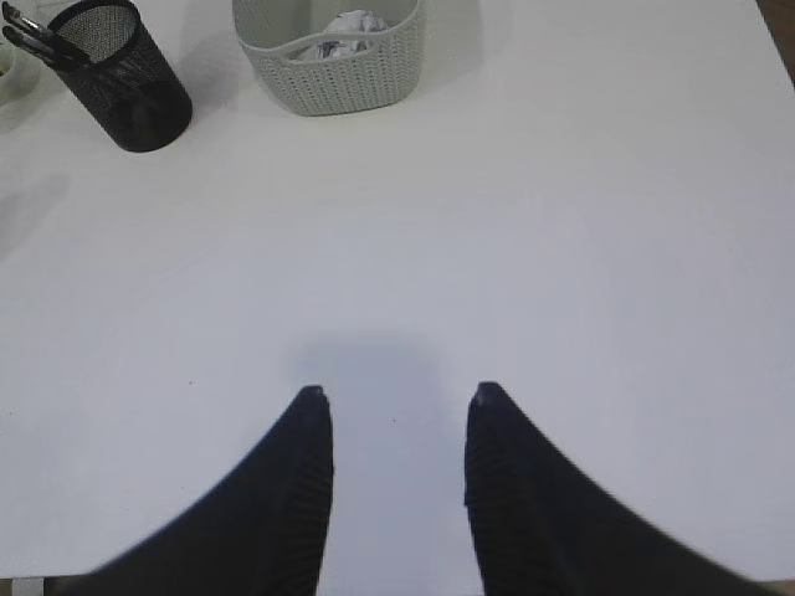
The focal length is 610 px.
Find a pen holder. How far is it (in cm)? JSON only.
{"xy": [131, 90], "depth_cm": 49.7}
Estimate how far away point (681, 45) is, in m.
0.519
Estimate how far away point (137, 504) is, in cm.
41.5
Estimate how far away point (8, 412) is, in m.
0.459
